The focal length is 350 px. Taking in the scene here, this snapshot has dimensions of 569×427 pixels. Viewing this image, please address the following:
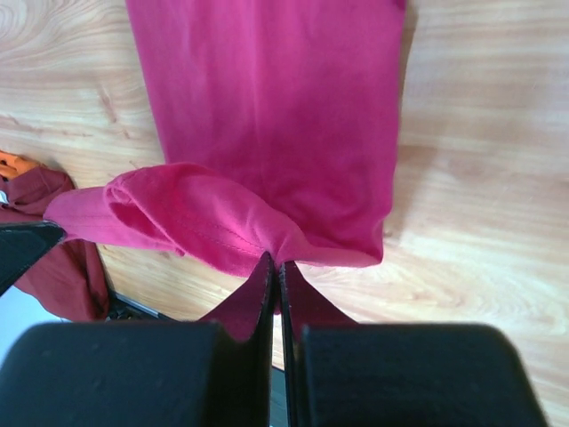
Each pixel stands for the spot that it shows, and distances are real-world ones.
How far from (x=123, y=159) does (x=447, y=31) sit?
316 millimetres

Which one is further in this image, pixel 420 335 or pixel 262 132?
pixel 262 132

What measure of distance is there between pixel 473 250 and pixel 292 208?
0.406 ft

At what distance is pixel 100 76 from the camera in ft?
1.05

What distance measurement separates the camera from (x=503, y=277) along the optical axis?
0.21 metres

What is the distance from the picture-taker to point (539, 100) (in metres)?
0.16

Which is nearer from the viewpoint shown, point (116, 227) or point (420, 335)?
point (420, 335)

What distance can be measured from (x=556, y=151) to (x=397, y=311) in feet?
0.50

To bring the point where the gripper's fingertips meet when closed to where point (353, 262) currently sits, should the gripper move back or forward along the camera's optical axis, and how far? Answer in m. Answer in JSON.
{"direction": "forward", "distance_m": 0.078}

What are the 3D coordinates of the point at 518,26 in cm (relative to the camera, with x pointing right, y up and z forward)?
(10.9, 8.5, 15.6)

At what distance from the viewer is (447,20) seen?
0.17 meters

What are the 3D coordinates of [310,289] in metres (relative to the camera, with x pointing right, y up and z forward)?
(0.009, -0.022, 0.097)

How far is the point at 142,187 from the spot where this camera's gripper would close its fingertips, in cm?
6.7

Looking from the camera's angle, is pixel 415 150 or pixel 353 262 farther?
pixel 353 262

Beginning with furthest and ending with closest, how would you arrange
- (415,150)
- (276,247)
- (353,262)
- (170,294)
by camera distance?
(170,294) > (353,262) > (415,150) > (276,247)

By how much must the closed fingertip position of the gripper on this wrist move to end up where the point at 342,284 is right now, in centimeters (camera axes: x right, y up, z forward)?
(5.2, -3.9, 13.4)

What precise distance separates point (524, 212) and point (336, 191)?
109 millimetres

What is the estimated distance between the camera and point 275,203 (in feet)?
0.87

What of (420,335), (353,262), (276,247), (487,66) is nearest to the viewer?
(420,335)

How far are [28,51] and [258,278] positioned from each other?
0.41 m

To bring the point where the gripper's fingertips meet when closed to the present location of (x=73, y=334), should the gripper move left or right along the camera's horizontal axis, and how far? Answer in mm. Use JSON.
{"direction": "left", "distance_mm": 18}

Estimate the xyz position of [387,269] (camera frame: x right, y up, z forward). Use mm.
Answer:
(79, -43, 254)

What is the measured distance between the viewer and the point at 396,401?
0.093 ft

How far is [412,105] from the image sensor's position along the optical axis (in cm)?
19.4

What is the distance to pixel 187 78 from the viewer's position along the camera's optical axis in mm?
258

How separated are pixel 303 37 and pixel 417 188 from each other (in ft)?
0.37

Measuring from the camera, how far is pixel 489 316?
0.23m
